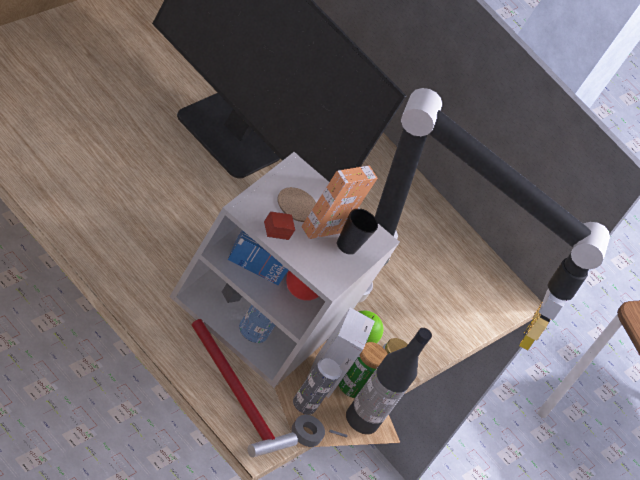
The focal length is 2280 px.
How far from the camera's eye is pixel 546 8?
642.8cm

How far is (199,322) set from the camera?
4721mm

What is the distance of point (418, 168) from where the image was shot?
211.68 inches

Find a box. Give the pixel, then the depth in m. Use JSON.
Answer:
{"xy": [339, 201], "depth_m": 4.553}

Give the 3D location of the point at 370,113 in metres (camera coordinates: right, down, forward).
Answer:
(0.108, -0.271, 4.869)

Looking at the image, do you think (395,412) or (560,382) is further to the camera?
(560,382)

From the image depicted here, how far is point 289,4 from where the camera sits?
491.0cm

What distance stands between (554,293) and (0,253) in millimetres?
1534

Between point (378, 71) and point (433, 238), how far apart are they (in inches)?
22.49

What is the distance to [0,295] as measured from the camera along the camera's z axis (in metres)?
5.57

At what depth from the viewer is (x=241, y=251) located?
4664 millimetres

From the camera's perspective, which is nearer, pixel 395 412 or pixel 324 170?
pixel 324 170

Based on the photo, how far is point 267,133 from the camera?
16.680ft

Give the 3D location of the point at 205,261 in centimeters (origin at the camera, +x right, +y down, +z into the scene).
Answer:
(-23.5, 4.4, 466.7)

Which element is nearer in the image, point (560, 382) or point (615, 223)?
point (615, 223)

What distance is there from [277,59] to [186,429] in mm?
1047

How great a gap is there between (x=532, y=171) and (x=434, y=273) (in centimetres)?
32.0

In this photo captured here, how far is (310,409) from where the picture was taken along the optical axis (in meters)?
4.70
